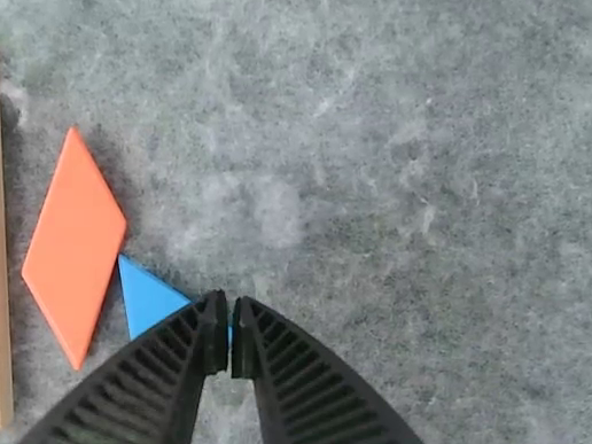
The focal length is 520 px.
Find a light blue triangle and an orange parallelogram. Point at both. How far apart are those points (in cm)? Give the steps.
Light blue triangle: at (149, 294), depth: about 16.2 cm
Orange parallelogram: at (74, 244), depth: about 16.1 cm
Difference across the image: about 2.8 cm
Depth difference = 16.2 - 16.1 = 0.1 cm
Total distance = sqrt(difference across the image^2 + depth difference^2) = sqrt(2.8^2 + 0.1^2) = 2.8 cm
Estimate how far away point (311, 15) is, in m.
0.177
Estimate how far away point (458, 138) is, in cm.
17.7
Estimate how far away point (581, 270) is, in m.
0.179
